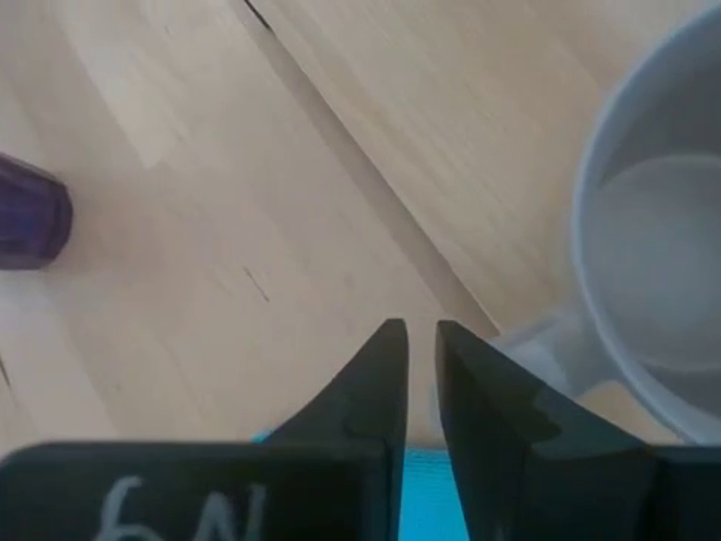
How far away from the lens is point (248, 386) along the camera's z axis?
10.44 inches

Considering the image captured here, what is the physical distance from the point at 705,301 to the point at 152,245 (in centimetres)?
27.6

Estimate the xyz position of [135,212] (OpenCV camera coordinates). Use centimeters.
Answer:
(-13.2, -3.4, 29.1)

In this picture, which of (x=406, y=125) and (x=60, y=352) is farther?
(x=60, y=352)

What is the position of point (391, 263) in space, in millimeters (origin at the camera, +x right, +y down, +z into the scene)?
(16, -4, 248)

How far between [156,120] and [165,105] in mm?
10

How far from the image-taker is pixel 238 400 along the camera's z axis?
0.874ft

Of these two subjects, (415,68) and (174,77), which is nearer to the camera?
(415,68)

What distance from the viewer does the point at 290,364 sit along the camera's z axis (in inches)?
10.22

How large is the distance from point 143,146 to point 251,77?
7.8cm

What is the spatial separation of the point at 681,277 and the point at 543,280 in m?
0.053

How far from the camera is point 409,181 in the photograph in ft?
0.664

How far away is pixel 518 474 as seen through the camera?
6.3 cm

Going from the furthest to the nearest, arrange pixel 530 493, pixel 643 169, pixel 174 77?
pixel 174 77 > pixel 643 169 > pixel 530 493

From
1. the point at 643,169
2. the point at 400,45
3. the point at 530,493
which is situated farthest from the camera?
the point at 400,45

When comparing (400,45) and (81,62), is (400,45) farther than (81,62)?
No

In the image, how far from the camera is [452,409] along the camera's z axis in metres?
0.093

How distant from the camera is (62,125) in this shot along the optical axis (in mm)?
310

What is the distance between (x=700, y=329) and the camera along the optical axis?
0.180 metres

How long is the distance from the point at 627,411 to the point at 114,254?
0.278m

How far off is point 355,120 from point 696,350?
6.46 inches

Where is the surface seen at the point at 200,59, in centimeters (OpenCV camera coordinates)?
(-9.3, -12.4, 28.6)

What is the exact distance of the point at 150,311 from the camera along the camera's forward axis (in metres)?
0.284
